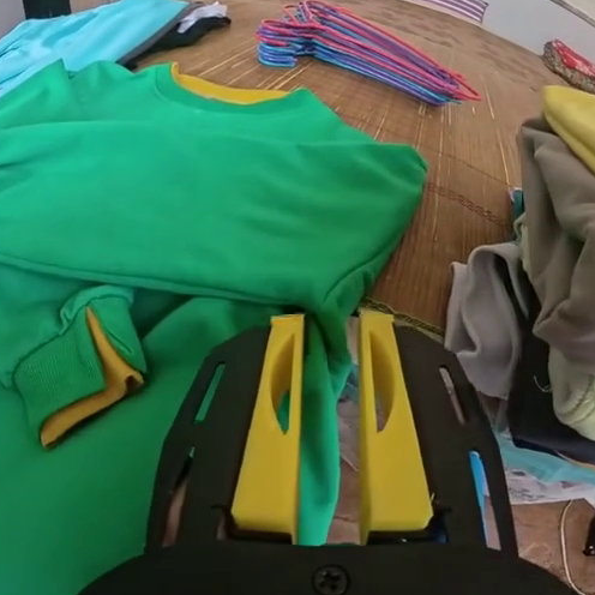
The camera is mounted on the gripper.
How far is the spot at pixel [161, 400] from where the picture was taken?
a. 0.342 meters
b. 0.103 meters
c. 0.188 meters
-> c
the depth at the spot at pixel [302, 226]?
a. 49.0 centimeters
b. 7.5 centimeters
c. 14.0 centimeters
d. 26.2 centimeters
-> d
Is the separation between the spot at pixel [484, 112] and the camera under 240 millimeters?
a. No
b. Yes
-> a
